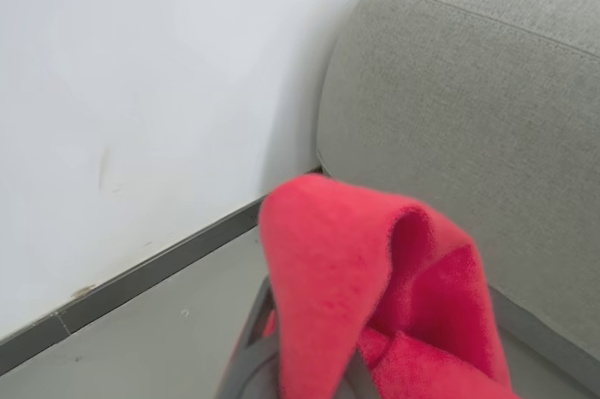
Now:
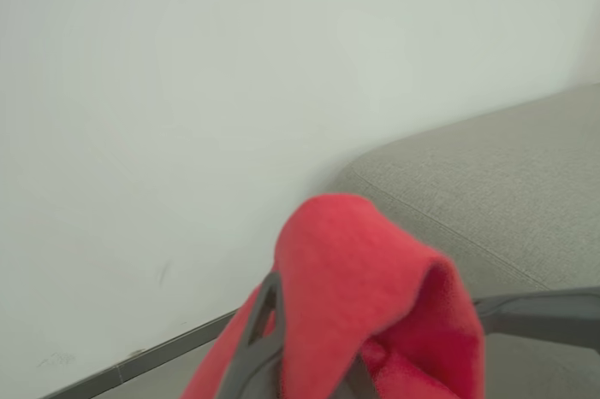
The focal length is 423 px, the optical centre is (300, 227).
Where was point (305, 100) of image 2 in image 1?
out of view
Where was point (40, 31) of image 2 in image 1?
out of view
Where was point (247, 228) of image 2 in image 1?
[225, 95]
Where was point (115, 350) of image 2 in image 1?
[49, 291]
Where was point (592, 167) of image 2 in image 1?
out of view
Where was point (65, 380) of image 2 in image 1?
out of view
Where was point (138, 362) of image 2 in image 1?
[87, 304]
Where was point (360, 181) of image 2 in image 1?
out of view
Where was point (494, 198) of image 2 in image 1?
out of view
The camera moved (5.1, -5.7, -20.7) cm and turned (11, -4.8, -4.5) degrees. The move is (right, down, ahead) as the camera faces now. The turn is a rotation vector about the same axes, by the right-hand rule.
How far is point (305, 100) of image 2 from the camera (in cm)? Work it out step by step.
Same point in image 1: out of view, so can't triangulate
Estimated depth ≈ 60.0 cm
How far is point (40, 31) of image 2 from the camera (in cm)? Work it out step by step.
Same point in image 1: out of view, so can't triangulate
Estimated depth ≈ 38.0 cm
